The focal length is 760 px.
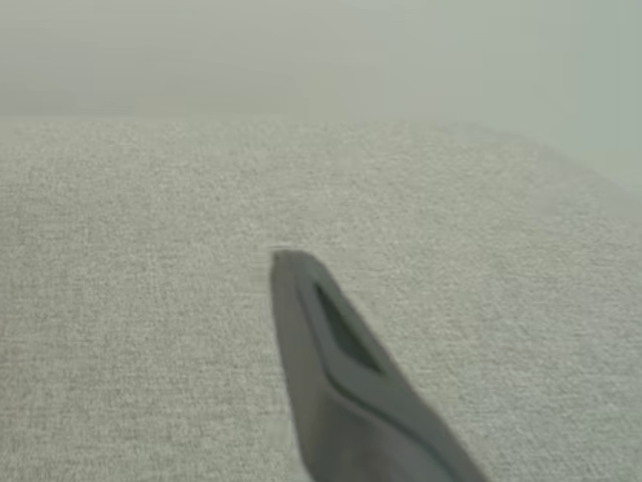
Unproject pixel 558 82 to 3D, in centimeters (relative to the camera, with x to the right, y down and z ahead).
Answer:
(24.1, -16.9, 90.1)

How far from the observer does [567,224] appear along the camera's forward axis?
0.428 meters

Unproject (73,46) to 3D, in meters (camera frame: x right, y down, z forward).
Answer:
(-0.233, -0.189, 0.705)

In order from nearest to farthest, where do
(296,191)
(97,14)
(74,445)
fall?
(74,445)
(296,191)
(97,14)

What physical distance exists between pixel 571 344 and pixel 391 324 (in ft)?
0.230

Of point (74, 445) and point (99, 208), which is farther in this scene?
point (99, 208)

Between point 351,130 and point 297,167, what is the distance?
0.073m

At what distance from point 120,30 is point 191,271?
0.467 metres

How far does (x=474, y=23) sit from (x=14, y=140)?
21.92 inches

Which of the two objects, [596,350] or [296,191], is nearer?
[596,350]

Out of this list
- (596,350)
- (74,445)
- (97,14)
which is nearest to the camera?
(74,445)

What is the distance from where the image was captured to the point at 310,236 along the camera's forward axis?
14.23 inches

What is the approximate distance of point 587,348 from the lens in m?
0.336

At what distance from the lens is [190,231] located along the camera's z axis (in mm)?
346

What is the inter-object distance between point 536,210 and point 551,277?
2.62 inches

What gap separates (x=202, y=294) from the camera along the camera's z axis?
308 mm

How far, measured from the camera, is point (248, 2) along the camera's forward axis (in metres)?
0.741

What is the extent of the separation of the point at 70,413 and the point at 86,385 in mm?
13

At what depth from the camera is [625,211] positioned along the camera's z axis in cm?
46.4

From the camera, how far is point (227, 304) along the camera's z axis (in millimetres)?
308

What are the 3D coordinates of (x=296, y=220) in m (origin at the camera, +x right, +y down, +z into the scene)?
(-0.012, -0.009, 0.373)

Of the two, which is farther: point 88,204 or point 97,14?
point 97,14

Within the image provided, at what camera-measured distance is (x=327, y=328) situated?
97 mm
